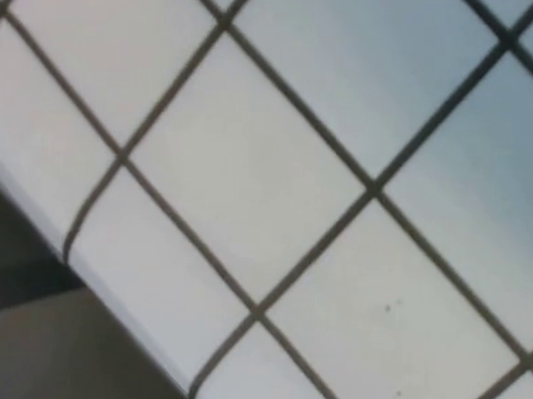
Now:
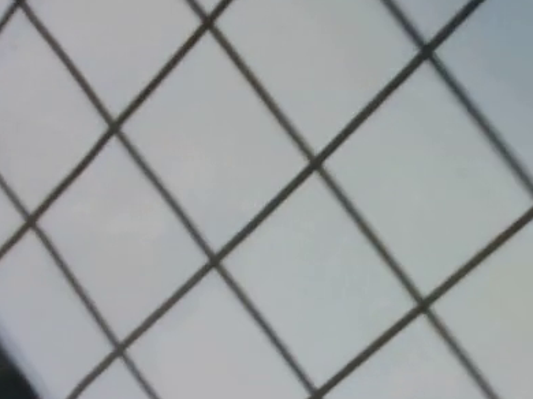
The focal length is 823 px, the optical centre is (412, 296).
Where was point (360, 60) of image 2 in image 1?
out of view
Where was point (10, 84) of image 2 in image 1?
out of view
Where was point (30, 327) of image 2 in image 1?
[17, 141]
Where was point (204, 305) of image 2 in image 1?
[221, 81]
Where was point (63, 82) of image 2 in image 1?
out of view
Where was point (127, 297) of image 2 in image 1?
[126, 83]
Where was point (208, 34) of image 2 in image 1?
out of view
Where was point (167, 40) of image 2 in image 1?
out of view
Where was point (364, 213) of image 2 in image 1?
out of view
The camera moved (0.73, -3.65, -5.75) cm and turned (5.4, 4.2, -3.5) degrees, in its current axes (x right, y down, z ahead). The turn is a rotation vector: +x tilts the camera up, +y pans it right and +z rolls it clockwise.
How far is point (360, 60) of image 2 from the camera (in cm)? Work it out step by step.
Match in image 1: out of view, so can't triangulate
Depth by eye ≈ 21.7 cm
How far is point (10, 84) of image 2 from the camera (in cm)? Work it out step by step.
Match in image 1: out of view, so can't triangulate
Depth by eye ≈ 25.5 cm
